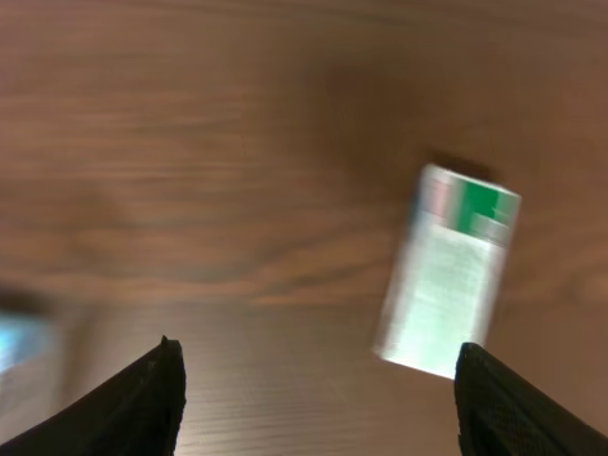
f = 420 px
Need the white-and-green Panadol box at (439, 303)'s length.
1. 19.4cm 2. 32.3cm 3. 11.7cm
3. 11.7cm
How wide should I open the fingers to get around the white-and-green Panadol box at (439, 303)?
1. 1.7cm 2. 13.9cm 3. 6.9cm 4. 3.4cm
3. 6.9cm
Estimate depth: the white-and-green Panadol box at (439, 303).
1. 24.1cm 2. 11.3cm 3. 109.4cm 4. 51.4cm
1. 24.1cm
